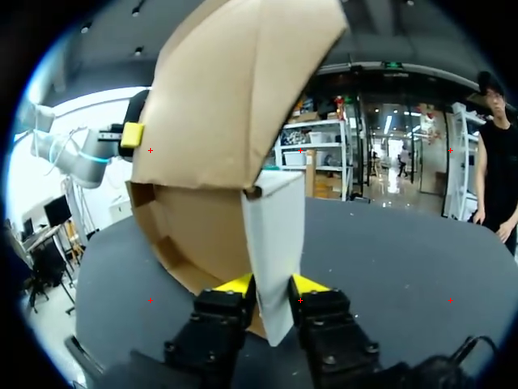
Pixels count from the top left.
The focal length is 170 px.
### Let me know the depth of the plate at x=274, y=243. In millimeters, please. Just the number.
81

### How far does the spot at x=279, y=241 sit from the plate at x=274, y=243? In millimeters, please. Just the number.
4

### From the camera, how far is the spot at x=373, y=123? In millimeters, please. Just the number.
3816

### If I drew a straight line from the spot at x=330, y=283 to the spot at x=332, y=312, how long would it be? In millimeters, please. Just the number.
134

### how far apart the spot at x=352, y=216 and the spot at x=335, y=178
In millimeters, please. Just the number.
2305

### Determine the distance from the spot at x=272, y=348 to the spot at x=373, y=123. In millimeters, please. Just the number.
5426

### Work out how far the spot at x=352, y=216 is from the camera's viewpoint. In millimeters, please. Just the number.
387

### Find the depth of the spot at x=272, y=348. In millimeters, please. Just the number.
111

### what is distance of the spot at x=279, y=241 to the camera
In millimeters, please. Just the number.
84

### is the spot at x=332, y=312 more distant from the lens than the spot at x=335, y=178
no

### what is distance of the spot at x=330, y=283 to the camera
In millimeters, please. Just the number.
185

